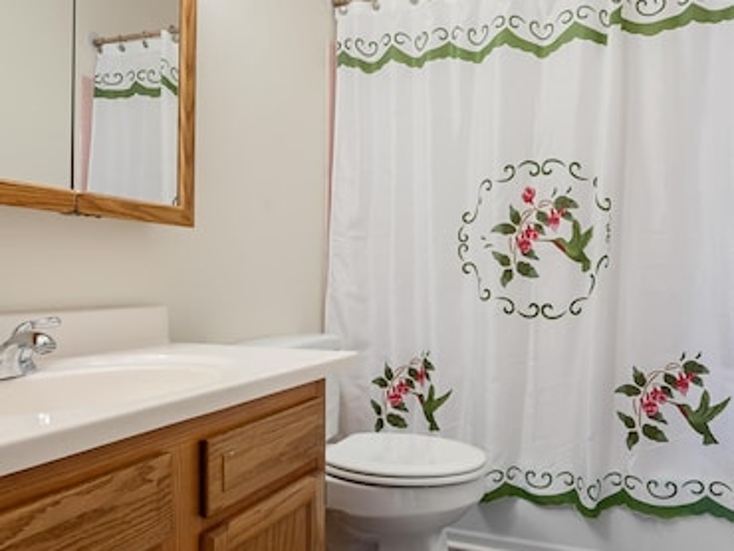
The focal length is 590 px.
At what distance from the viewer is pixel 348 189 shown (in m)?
2.24

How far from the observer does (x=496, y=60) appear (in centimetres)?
198

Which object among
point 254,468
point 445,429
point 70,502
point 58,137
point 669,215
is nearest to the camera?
point 70,502

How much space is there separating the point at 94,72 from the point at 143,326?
580mm

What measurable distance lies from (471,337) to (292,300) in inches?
25.2

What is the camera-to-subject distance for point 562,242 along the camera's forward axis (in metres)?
1.89

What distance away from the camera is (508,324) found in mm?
1988

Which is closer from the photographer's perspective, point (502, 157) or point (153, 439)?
point (153, 439)

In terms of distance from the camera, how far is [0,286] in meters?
1.20

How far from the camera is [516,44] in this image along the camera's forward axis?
1.96m

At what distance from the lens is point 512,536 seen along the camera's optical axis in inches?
81.5

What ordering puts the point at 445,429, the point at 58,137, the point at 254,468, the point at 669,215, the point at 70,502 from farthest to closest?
the point at 445,429 → the point at 669,215 → the point at 58,137 → the point at 254,468 → the point at 70,502

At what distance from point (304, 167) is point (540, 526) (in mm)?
1514

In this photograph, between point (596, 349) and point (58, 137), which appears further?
point (596, 349)

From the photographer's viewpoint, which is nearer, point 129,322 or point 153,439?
point 153,439

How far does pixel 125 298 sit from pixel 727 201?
1704 millimetres

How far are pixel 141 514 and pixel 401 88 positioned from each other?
1.72 meters

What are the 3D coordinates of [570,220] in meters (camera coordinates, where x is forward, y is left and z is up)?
(1.88, -0.68, 0.18)

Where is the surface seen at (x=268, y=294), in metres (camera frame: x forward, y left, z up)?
(1.96, 0.31, -0.06)

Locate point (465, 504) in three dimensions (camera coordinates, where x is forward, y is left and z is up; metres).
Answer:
(1.60, -0.27, -0.62)

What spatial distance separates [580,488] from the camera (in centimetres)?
189

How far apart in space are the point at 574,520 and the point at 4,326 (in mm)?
1754

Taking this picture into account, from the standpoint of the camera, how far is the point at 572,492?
6.25 ft
